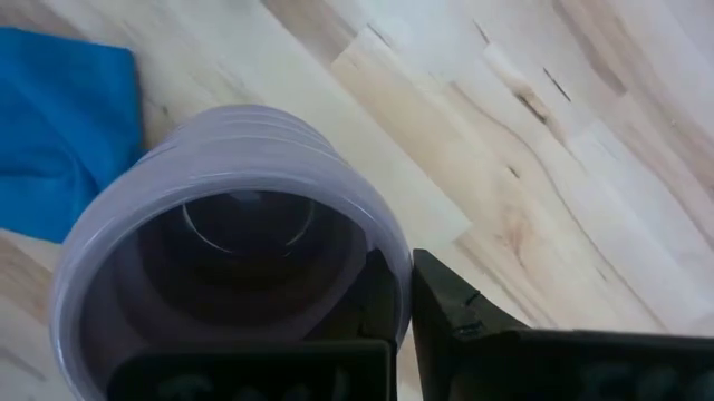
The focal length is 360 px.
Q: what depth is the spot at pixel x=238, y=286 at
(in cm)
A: roughly 13.9 cm
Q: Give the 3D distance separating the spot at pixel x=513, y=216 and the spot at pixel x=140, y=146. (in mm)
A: roughly 266 mm
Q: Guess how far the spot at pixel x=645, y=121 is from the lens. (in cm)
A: roughly 23.9 cm
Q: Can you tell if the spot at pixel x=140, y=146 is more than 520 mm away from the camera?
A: no
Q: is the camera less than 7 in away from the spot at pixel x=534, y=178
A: no
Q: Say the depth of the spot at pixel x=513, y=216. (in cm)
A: roughly 26.1 cm
